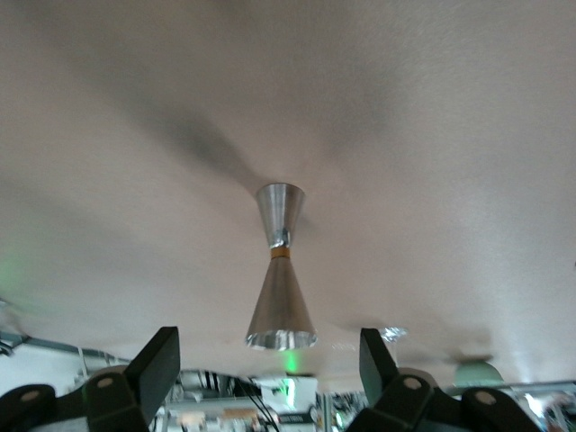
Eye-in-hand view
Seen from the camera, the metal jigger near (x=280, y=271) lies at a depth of 0.244 m.
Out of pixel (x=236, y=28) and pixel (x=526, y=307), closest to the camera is pixel (x=236, y=28).
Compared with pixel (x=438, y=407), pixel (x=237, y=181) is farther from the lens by 0.162 m.
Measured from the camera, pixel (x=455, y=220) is 0.321 m away.
